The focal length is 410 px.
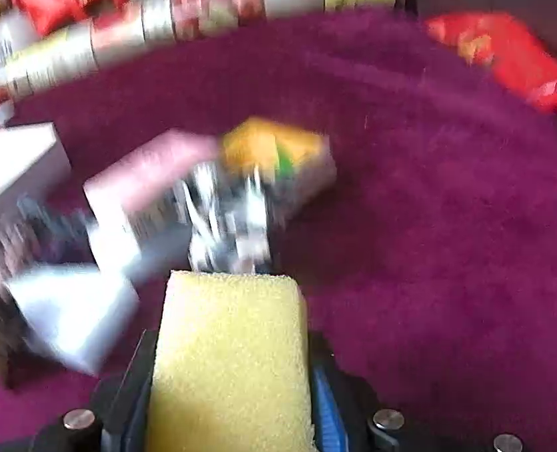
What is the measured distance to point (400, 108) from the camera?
31.7cm

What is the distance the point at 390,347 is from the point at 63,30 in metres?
0.88

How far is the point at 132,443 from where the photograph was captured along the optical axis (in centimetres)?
7.0

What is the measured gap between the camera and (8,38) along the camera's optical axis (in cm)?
79.6

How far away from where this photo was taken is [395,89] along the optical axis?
13.69 inches

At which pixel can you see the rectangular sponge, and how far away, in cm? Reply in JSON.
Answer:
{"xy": [231, 384], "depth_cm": 9.3}

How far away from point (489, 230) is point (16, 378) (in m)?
0.26

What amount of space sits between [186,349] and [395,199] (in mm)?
167

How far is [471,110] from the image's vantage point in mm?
293

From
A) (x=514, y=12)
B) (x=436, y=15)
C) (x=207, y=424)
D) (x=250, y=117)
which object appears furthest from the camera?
(x=436, y=15)

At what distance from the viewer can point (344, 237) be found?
21.4cm

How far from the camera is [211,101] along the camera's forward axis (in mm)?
407

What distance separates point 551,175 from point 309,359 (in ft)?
0.69

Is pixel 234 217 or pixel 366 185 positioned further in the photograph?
pixel 366 185

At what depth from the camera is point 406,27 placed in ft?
1.63

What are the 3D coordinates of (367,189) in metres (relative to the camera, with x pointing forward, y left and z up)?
(0.244, -0.054, 0.022)

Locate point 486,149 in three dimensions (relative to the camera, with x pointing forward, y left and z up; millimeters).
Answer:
(251, -142, 52)

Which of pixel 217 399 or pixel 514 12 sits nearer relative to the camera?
pixel 217 399
